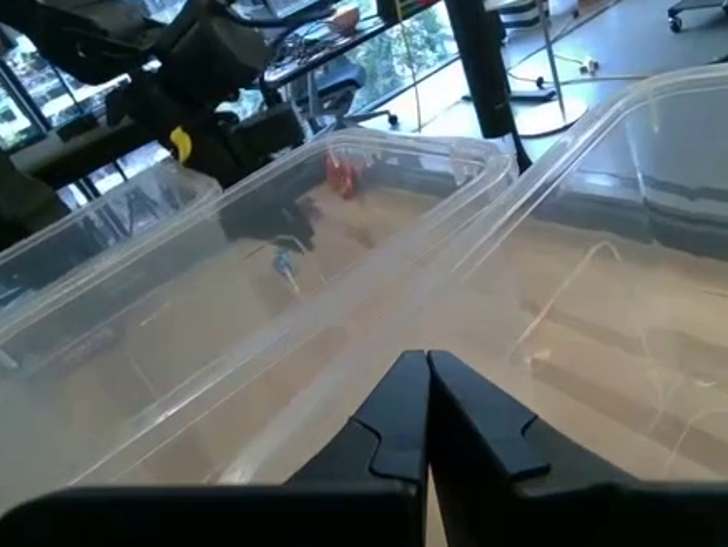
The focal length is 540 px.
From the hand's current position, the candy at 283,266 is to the left.
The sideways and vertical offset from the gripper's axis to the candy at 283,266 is 8 centimetres left and 7 centimetres down.
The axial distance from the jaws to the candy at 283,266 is 26 centimetres.
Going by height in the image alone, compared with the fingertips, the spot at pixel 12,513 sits lower.
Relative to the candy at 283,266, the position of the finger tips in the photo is lower.
